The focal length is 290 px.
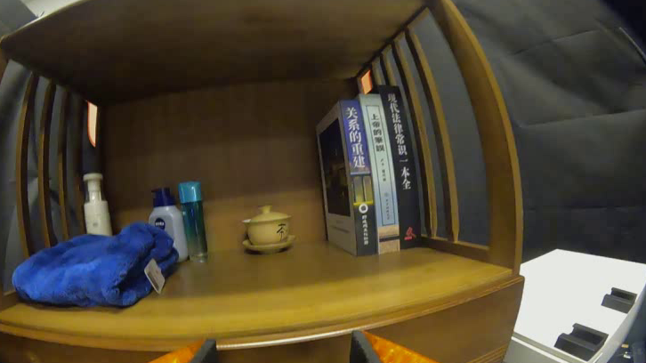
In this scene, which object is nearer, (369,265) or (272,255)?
(369,265)

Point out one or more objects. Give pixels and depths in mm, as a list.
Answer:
- countertop (272, 288): 275 mm

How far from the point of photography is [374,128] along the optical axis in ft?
1.346

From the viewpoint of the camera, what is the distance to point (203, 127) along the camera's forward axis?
0.544m

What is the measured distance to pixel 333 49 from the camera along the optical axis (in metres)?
0.468

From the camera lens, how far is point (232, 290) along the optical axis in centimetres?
27.1

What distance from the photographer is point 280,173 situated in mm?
568

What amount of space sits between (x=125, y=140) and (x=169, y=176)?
0.462 ft

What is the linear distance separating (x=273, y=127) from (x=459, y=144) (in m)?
0.731

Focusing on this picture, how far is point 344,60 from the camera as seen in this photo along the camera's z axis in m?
0.516

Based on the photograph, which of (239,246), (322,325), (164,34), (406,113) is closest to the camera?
(322,325)

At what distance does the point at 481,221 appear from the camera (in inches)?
38.42

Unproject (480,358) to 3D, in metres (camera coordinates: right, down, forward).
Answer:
(0.172, 0.190, 0.209)

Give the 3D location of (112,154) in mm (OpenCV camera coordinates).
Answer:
(-429, -84, 491)

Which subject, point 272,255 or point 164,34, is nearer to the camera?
point 164,34

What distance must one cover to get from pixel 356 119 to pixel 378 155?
0.066 m

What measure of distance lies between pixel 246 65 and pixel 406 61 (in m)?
0.279

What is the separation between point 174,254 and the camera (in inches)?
14.26
